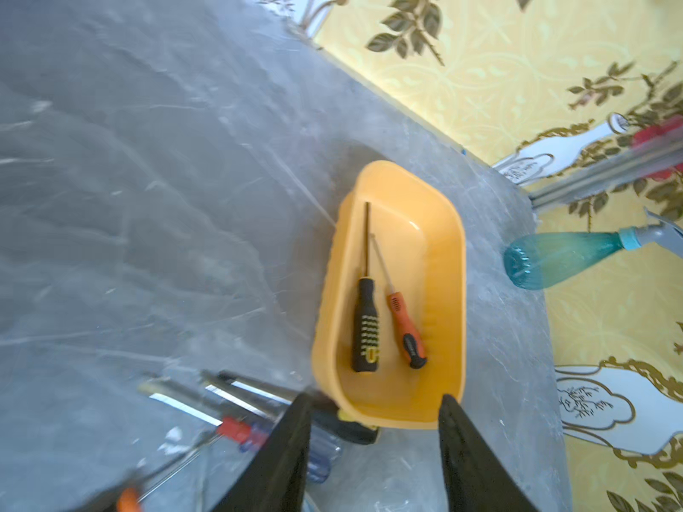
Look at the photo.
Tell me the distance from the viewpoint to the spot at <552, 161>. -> 56.9 cm
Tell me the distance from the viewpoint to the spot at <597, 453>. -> 48.6 cm
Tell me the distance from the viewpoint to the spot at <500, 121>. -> 49.8 cm
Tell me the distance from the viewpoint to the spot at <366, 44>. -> 41.3 cm
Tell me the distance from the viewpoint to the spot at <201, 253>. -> 26.7 cm
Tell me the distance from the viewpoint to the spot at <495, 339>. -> 44.0 cm
